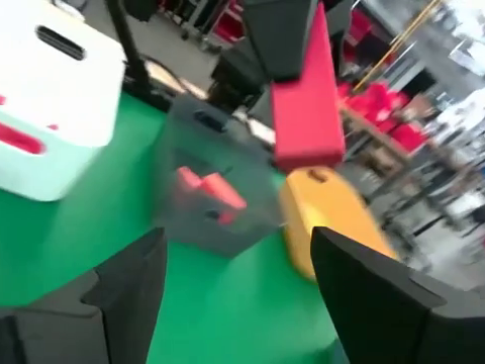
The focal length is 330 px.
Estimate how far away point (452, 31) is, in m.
3.845
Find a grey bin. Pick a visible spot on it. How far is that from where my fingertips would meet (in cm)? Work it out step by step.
Where the fingertips would meet: at (238, 239), depth ≈ 10.9 cm
Grey bin: at (210, 150), depth ≈ 47.6 cm
Ahead = object depth - fingertip depth = 47.6 - 10.9 = 36.7 cm
Right of the fingertips ≈ -0.5 cm
Down from the fingertips ≈ -6.7 cm
Distance = √(ahead² + right² + down²) = √(36.7² + (-0.5)² + (-6.7)²) = 37.3 cm
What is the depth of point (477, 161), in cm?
321.0
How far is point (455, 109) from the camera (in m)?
2.749
